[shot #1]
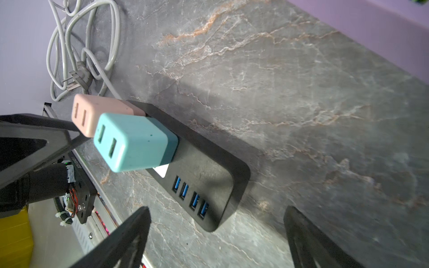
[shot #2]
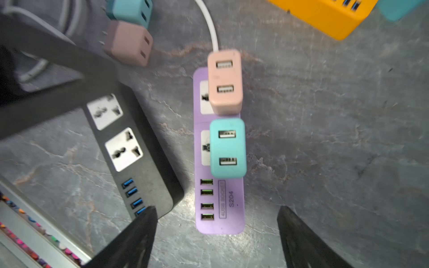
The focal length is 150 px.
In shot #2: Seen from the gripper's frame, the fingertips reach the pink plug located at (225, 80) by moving 0.8 cm to the right, 6.7 cm up and 5.4 cm forward.
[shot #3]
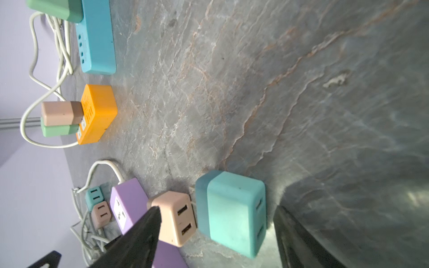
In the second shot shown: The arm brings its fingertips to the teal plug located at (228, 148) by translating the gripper 1.0 cm to the right, 2.8 cm up and 2.7 cm forward.
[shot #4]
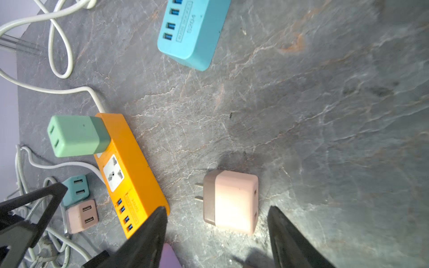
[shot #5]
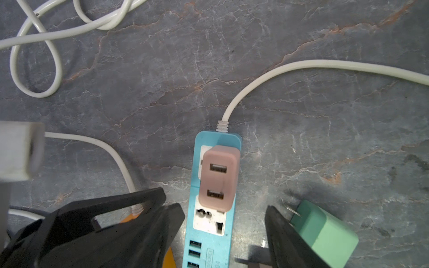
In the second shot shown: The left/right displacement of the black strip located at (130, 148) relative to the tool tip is 9.1 cm to the left.
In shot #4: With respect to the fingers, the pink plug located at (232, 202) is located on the right.
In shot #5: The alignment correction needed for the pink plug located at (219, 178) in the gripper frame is 0.3 cm to the right and 0.8 cm up.
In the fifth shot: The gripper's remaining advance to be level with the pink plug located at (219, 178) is 2.1 cm.
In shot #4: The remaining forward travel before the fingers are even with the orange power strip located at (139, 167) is 9.1 cm.
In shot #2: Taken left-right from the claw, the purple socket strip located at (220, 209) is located 0.5 cm to the right.
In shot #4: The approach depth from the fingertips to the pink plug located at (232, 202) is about 2.2 cm.
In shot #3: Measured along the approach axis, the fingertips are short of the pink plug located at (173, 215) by 2.8 cm.
